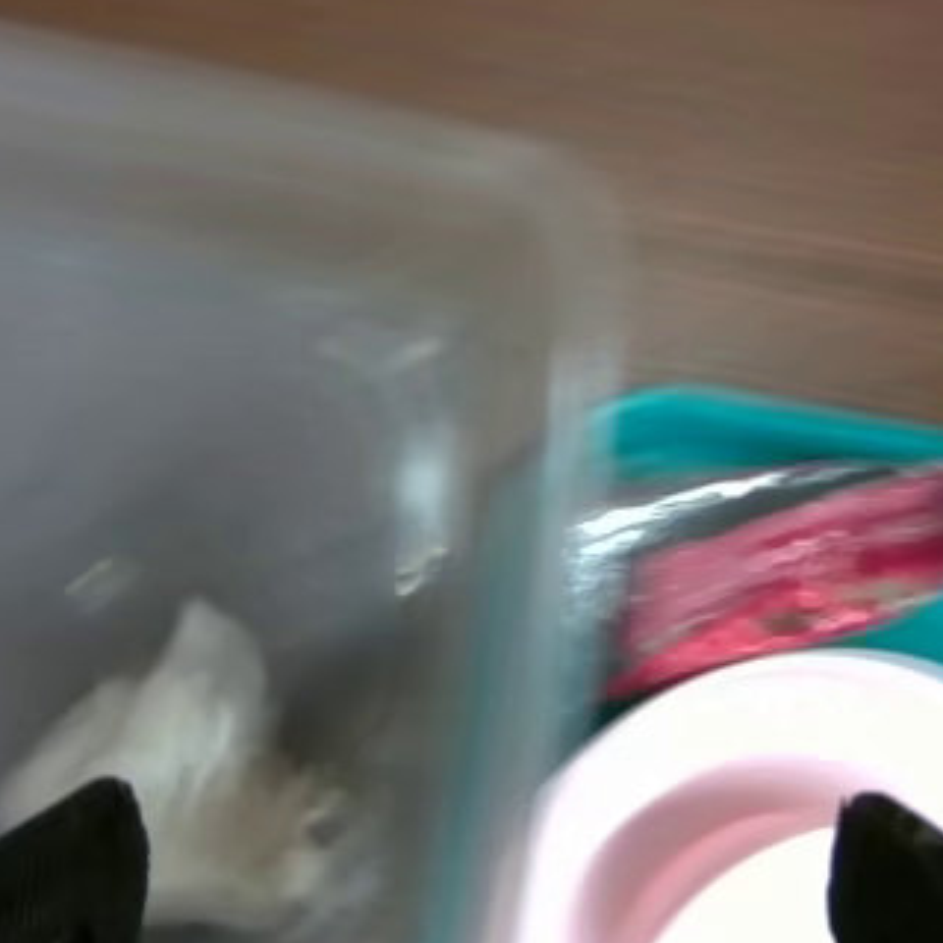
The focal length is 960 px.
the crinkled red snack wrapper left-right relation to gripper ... Right
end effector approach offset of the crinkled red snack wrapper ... 13.8 centimetres
